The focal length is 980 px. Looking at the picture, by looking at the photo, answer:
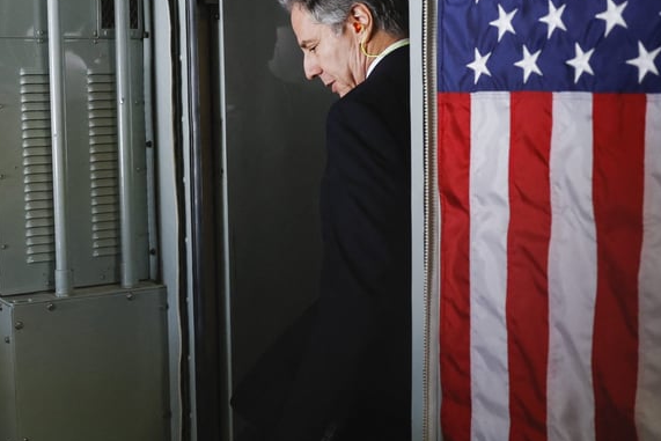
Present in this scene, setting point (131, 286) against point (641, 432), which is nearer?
point (641, 432)

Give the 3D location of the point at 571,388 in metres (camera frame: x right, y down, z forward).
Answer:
(0.38, 0.27, 1.64)

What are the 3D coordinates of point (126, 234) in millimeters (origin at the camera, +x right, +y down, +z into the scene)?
(-605, 42, 2854)

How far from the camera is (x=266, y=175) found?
2.88 metres

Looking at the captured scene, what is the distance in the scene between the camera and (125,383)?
2.86m

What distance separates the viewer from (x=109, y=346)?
9.27 ft

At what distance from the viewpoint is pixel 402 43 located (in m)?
2.22

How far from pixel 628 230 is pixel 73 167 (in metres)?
1.75

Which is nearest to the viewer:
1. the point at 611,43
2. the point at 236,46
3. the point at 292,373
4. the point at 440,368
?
the point at 611,43

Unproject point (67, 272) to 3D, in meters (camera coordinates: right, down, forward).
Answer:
(-0.76, 0.15, 2.78)

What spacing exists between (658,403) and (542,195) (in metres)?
0.37

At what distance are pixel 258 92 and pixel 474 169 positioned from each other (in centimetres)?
121

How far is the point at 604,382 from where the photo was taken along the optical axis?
1587mm

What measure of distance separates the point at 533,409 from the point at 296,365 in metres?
0.72

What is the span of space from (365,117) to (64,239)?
1149 millimetres

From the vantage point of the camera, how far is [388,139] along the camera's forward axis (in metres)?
2.03

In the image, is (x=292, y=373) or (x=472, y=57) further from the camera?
(x=292, y=373)

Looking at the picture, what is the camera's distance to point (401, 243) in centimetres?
205

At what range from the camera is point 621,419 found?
157 centimetres

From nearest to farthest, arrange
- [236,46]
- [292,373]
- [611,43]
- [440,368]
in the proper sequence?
[611,43] < [440,368] < [292,373] < [236,46]

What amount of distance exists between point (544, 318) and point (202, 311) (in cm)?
136

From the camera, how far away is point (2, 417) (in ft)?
9.15
